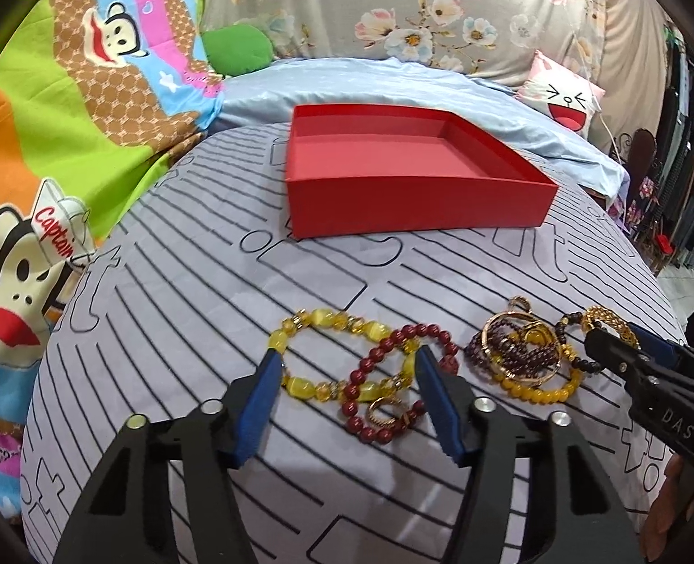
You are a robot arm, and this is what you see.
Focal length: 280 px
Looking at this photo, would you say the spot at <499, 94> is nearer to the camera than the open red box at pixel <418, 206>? No.
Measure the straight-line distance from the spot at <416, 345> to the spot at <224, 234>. 0.167 m.
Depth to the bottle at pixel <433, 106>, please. No bottle visible.
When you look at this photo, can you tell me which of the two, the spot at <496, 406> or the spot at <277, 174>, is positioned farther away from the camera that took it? The spot at <277, 174>.
